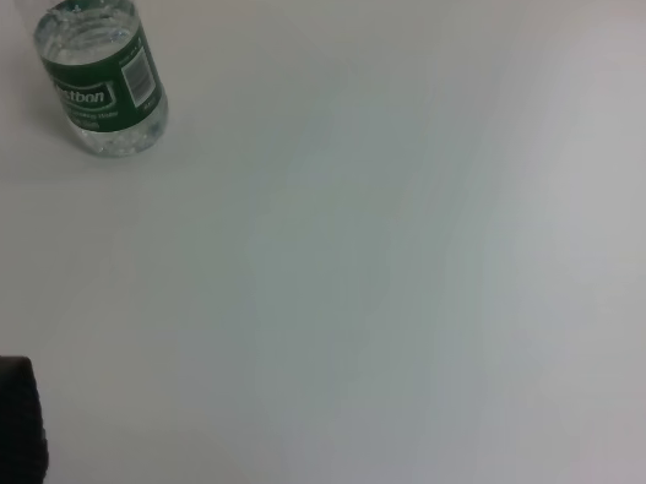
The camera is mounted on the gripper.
Question: So how far away from us is the bottle located at x=93, y=60 in this picture in meters? Leave out the unit.
Answer: 0.399

Question: depth from camera for the spot at pixel x=604, y=359
Report lengths in meters. Leave out the unit.
Answer: 0.356

Question: What's the depth of the spot at pixel x=450, y=316 in this frame in meters? Leave out the unit.
Answer: 0.370

Question: From where the camera is, is the spot at pixel x=400, y=207 the more distant one compared to the spot at pixel x=593, y=440? Reply YES or NO.
Answer: YES

Question: is the spot at pixel x=65, y=232 nearer to camera compared to the spot at pixel x=400, y=66
Reply YES or NO.
Answer: YES

Question: So how far away from us is the spot at pixel x=396, y=212 in this picture in meters? Leave out the unit.
Answer: 0.410

